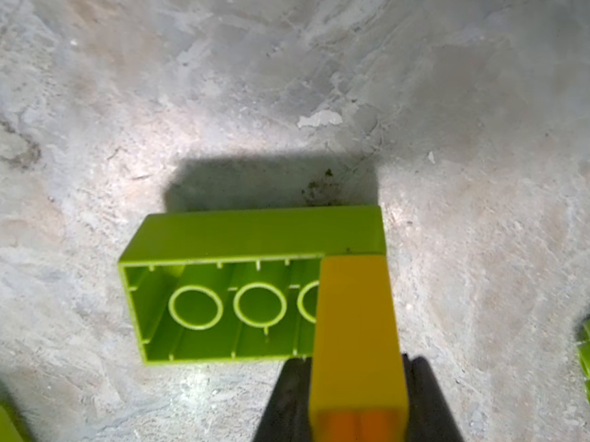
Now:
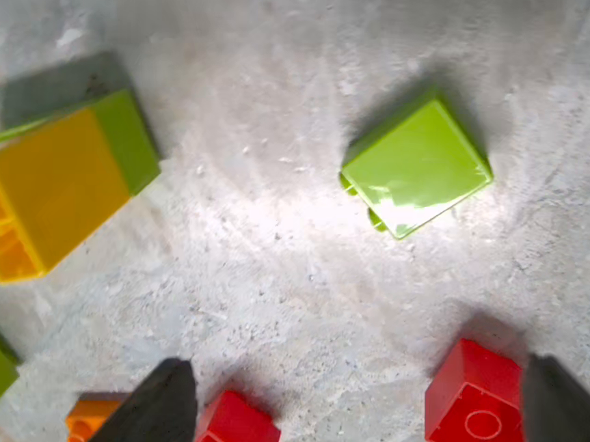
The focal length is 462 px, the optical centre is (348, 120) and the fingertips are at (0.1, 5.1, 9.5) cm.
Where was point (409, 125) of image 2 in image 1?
out of view
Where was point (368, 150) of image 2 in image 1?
out of view
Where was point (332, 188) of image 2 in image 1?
[544, 351]
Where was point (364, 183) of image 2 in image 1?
out of view
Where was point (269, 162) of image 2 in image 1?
[492, 313]
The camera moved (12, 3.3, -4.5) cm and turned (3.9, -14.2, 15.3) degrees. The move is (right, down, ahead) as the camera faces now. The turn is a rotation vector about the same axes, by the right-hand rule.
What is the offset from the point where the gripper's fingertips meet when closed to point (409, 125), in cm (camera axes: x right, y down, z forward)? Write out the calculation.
In image 1: out of view, so can't triangulate
Depth by eye ≈ 14.0 cm
Right of the camera = (x - centre x) × depth / focal length = (409 - 348) × 14.0 / 462 = 1.8 cm
Down from the camera = (y - centre y) × depth / focal length = (125 - 120) × 14.0 / 462 = 0.2 cm
From the fingertips = (right, down, depth) - fingertips = (1.8, 0.2, 14.0) - (0.1, 5.1, 9.5) = (1.7, -4.9, 4.5) cm
Between the fingers? no
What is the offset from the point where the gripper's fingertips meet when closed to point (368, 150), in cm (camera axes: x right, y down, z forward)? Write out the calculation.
In image 1: out of view, so can't triangulate
Depth by eye ≈ 14.4 cm
Right of the camera = (x - centre x) × depth / focal length = (368 - 348) × 14.4 / 462 = 0.6 cm
Down from the camera = (y - centre y) × depth / focal length = (150 - 120) × 14.4 / 462 = 0.9 cm
From the fingertips = (right, down, depth) - fingertips = (0.6, 0.9, 14.4) - (0.1, 5.1, 9.5) = (0.5, -4.2, 4.9) cm
Between the fingers? no
